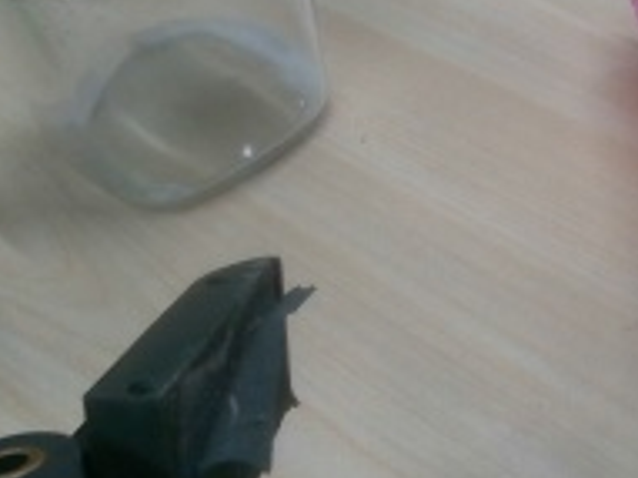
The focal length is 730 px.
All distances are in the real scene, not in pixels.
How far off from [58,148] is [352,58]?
95 mm

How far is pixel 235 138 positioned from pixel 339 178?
0.037 m

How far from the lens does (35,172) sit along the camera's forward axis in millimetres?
233

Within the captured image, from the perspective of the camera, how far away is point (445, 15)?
0.256m

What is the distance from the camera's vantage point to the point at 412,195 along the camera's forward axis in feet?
0.667

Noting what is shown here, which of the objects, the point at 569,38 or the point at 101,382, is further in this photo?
the point at 569,38

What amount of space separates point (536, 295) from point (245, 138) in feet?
0.336

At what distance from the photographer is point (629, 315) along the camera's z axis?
16.7 cm

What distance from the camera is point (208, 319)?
82mm

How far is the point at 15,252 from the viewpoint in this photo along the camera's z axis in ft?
0.697

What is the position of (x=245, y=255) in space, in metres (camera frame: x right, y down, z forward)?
(-0.018, 0.004, 0.199)

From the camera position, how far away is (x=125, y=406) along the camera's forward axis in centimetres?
6.8

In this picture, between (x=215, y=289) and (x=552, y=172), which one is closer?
(x=215, y=289)

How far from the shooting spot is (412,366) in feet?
0.554

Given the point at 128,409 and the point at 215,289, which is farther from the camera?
the point at 215,289

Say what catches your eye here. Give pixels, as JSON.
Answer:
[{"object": "jar", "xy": [151, 35]}]

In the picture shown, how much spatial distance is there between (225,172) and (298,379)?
0.244 ft

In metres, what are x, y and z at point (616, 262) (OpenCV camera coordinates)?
(0.076, 0.006, 0.177)
